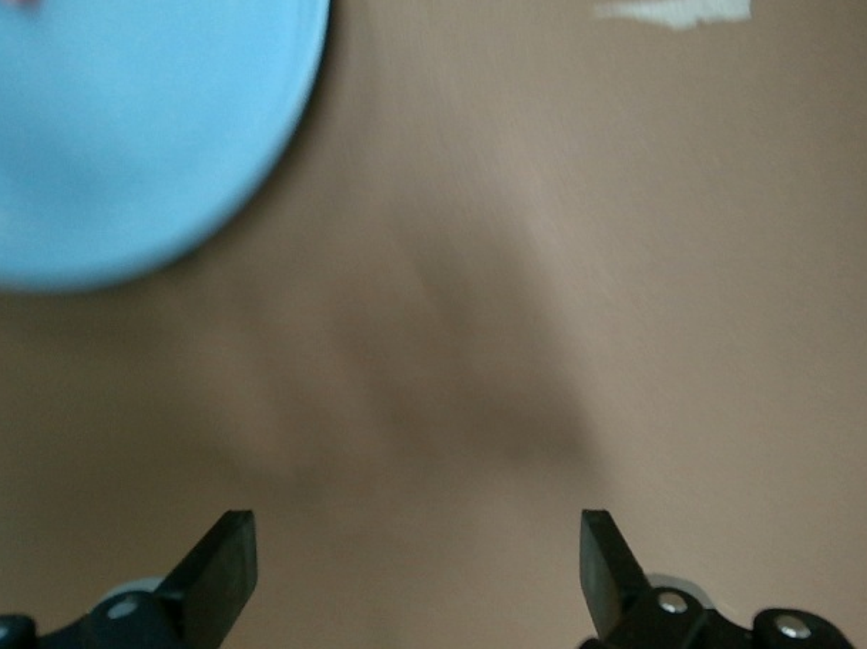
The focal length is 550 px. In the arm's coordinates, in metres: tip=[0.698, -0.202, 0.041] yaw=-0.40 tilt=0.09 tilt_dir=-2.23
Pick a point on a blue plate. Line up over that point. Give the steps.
Blue plate: at (154, 86)
Going straight down, the gripper lands at: (430, 451)
Error right in the image ≈ -0.093 m
Error up in the image ≈ 0.137 m
Image right, in the arm's axes = (cos(yaw), sin(yaw)) = (cos(-0.40), sin(-0.40)) = (0.921, -0.389)
Image up, in the arm's axes = (-sin(yaw), cos(yaw)) = (0.389, 0.921)
Move = error right · image right + error up · image up = -0.093 · (0.921, -0.389) + 0.137 · (0.389, 0.921) = (-0.032, 0.162) m
Goal = tip + move = (0.698, -0.202) + (-0.032, 0.162) = (0.666, -0.040) m
Distance to move = √((-0.032)² + 0.162²) = 0.165 m
Lined up before moving (within 0.02 m)? 0.165 ≥ 0.02, so no
